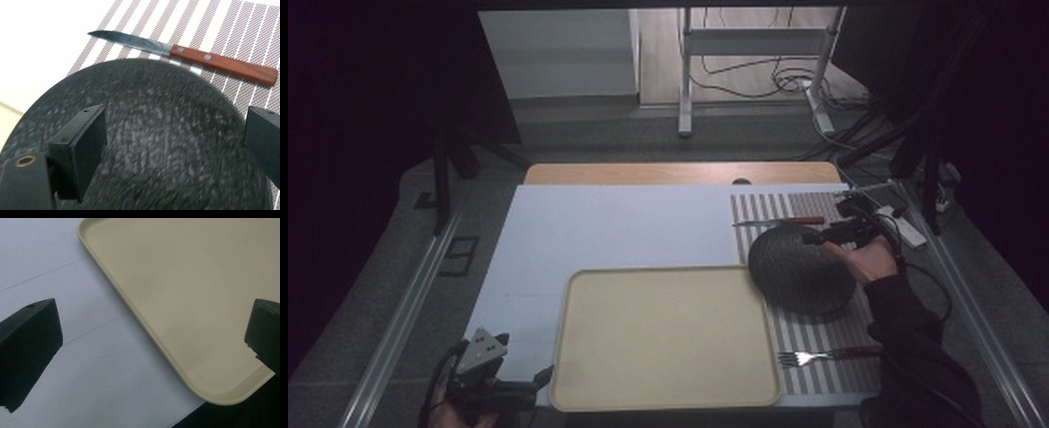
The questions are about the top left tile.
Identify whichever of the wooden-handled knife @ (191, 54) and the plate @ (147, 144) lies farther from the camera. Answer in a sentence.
The wooden-handled knife sits farther back.
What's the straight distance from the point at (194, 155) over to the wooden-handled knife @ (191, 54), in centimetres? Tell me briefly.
10cm or so.
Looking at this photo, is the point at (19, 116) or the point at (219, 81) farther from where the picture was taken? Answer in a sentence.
The point at (19, 116) lies farther out.
